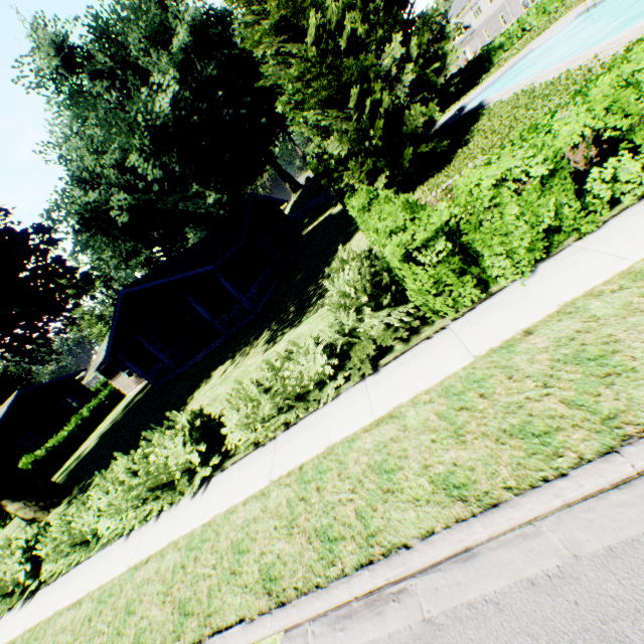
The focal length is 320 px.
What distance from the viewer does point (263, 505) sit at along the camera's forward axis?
5.30 m

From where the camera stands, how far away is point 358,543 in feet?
12.1

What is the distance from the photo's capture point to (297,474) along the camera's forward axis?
5316 mm

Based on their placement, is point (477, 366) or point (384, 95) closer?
point (477, 366)

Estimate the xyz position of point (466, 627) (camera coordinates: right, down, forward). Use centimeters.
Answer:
(118, 250, 263)

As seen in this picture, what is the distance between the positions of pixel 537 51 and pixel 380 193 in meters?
27.7

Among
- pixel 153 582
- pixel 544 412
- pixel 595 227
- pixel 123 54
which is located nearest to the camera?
pixel 544 412

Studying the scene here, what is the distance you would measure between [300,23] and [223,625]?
59.0 feet

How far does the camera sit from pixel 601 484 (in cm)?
269

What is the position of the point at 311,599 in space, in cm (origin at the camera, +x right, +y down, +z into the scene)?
(-12, 306, 355)

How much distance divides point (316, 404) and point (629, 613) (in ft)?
16.2

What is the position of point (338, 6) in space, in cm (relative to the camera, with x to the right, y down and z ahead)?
(62, -1185, 1209)

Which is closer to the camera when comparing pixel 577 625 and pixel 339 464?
pixel 577 625

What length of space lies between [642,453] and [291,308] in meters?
12.5

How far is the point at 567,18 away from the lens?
2508 cm

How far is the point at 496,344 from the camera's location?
4555mm

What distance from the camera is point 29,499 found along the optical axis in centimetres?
1520

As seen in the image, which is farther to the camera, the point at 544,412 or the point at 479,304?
the point at 479,304

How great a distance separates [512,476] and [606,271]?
308 cm

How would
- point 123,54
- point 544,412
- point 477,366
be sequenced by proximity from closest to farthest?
point 544,412 → point 477,366 → point 123,54

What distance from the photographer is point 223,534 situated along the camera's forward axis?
213 inches

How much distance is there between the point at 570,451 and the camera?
2.97 m

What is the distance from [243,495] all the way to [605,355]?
5833 mm
